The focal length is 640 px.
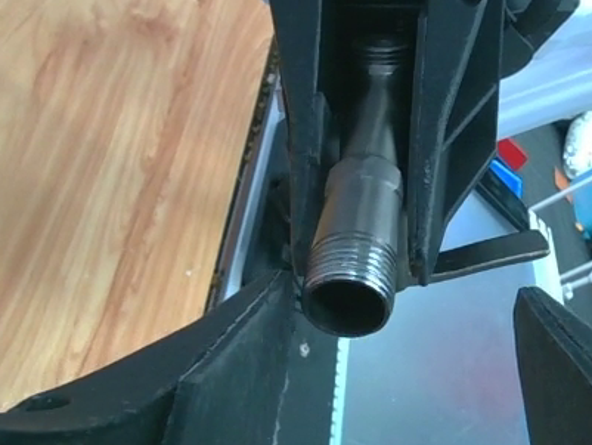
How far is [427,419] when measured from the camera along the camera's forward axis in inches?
23.30

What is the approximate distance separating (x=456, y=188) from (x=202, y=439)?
0.131 metres

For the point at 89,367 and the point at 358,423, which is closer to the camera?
the point at 89,367

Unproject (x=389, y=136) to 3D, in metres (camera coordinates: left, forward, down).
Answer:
(-0.026, 0.173, -0.024)

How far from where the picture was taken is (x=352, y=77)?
0.193 metres

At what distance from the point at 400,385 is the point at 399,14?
450 millimetres

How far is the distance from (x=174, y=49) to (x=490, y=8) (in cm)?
42.6

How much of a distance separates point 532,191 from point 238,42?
10.460 ft

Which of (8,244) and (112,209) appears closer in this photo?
(8,244)

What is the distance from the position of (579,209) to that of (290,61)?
4132 millimetres

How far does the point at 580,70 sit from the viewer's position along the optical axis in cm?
44.8

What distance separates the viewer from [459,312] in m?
0.718

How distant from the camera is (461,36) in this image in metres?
0.166

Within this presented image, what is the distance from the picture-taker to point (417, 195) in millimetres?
161

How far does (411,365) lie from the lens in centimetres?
60.7

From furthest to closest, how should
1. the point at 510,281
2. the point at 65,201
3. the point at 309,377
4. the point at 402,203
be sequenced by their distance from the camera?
the point at 510,281, the point at 309,377, the point at 65,201, the point at 402,203

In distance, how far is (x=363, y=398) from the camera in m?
0.543

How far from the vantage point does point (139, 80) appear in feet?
1.728

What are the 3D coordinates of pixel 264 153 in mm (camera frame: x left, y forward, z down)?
(25, 591, -63)

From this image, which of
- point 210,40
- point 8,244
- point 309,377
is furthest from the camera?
point 210,40

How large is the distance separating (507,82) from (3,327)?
363 millimetres

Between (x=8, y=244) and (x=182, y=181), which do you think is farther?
(x=182, y=181)

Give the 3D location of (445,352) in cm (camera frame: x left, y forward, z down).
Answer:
(-15.8, 65.9, 13.7)
